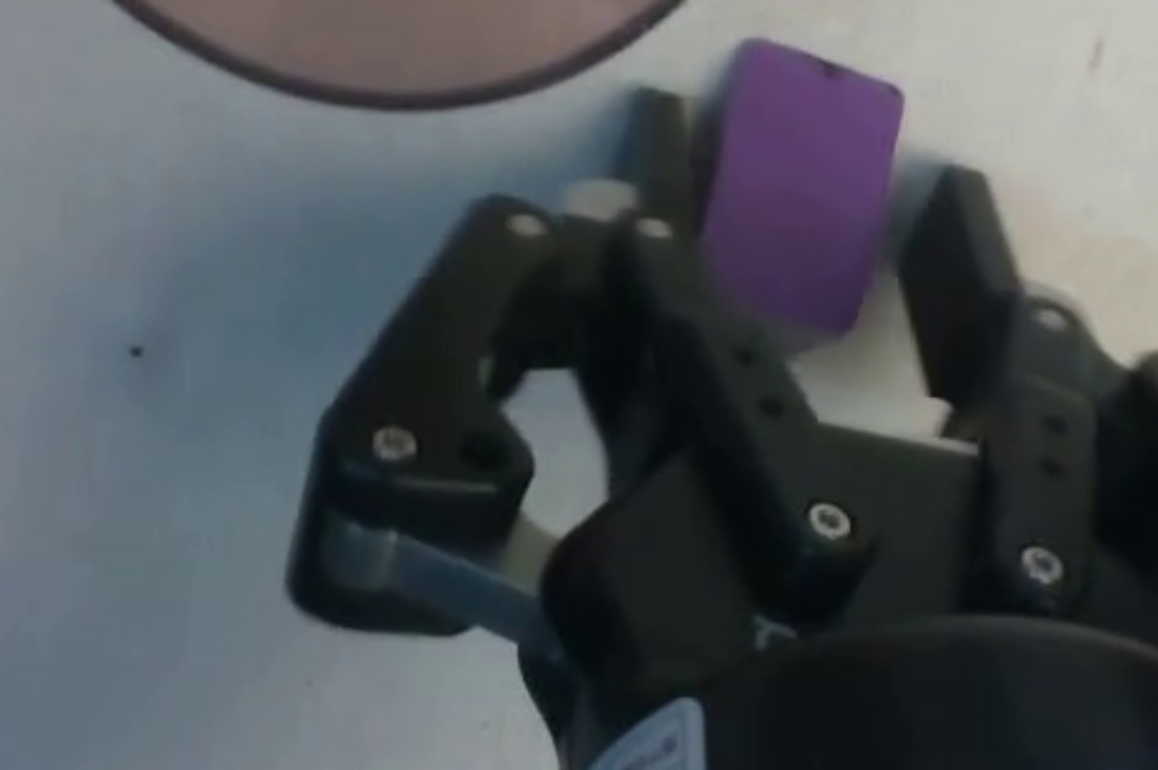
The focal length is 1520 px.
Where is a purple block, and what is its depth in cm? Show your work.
Position in the image: (796, 208)
Opposite edges: (779, 321), (823, 64)
Size in pixels = sqrt((823 - 779)^2 + (321 - 64)^2) = 261 px
True size: about 4.2 cm
Distance = focal length * true size / size in pixels = 1520 * 4.2 / 261 = 24.5 cm
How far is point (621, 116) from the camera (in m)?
0.25
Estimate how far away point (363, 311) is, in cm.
26.7
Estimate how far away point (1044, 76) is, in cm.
24.7
